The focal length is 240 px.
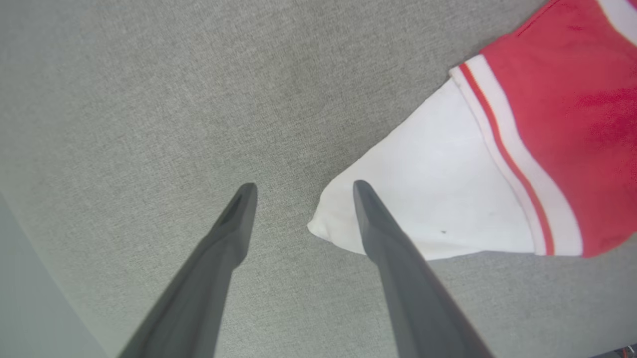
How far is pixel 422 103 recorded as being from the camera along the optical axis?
144mm

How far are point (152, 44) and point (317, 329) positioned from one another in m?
0.239

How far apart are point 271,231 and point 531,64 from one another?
0.190 m

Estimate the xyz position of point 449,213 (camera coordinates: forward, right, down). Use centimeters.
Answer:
(15.6, 8.5, 2.7)

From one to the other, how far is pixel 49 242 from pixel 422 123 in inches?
13.10

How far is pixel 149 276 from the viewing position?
0.647 feet

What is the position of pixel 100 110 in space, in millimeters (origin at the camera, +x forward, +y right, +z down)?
(172, -158, -44)

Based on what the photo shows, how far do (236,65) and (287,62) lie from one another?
1.32 inches

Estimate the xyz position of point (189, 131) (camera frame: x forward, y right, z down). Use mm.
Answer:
(165, -87, -27)

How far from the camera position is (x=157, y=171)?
0.572 feet

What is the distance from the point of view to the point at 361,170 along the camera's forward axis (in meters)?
0.156

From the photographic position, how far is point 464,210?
0.507 ft

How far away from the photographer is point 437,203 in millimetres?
155

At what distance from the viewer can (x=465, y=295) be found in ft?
0.557

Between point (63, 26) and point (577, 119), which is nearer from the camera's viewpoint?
point (577, 119)

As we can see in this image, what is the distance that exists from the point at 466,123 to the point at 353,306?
0.149 meters

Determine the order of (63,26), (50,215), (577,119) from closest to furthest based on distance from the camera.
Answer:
(577,119)
(63,26)
(50,215)

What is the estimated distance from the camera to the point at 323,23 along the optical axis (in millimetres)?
143

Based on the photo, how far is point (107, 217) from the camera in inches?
7.51

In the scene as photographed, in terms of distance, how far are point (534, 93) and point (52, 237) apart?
390 millimetres

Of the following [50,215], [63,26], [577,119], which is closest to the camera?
[577,119]

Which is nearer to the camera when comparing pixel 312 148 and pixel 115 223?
pixel 312 148

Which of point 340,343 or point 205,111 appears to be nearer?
point 205,111
